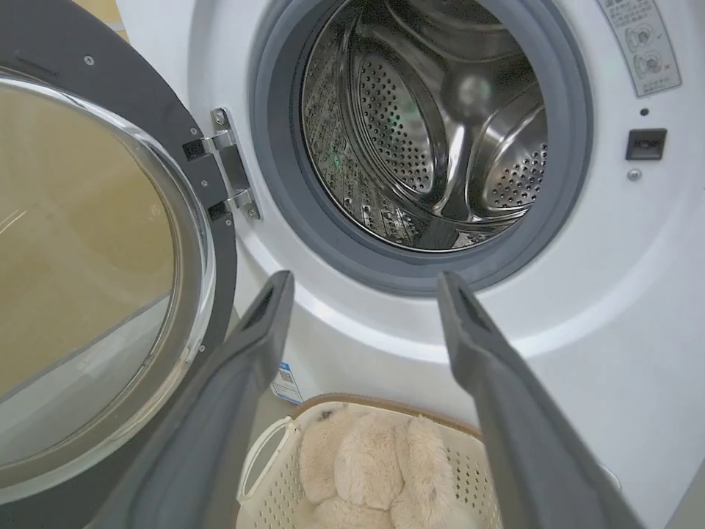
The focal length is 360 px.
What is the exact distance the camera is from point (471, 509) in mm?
422

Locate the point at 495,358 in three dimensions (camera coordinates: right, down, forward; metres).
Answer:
(0.032, 0.021, 0.079)

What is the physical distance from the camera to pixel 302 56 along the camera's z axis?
0.368 m

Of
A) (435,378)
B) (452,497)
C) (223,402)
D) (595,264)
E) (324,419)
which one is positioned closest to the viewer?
(223,402)

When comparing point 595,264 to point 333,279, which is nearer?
point 595,264

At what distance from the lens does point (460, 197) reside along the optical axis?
0.724 metres

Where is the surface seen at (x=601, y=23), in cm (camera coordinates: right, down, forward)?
(16.1, -15.6, 22.0)

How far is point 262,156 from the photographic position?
0.422 metres

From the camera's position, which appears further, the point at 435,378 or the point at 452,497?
the point at 435,378

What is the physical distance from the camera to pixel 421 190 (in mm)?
744

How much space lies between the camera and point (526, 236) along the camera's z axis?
0.316m

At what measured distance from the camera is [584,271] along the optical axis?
0.305 metres

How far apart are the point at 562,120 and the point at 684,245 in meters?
0.126

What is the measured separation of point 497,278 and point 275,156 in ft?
0.923

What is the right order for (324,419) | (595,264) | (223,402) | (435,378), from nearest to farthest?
(223,402)
(595,264)
(435,378)
(324,419)

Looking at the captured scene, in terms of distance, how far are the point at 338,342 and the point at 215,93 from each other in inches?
13.74

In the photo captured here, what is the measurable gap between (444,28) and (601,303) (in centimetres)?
50.3

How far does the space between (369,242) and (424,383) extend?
195 millimetres

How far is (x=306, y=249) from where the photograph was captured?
18.50 inches

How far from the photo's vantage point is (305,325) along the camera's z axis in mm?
525

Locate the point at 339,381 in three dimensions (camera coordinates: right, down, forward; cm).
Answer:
(-2.0, 18.2, 55.6)

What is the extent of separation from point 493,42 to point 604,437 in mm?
565
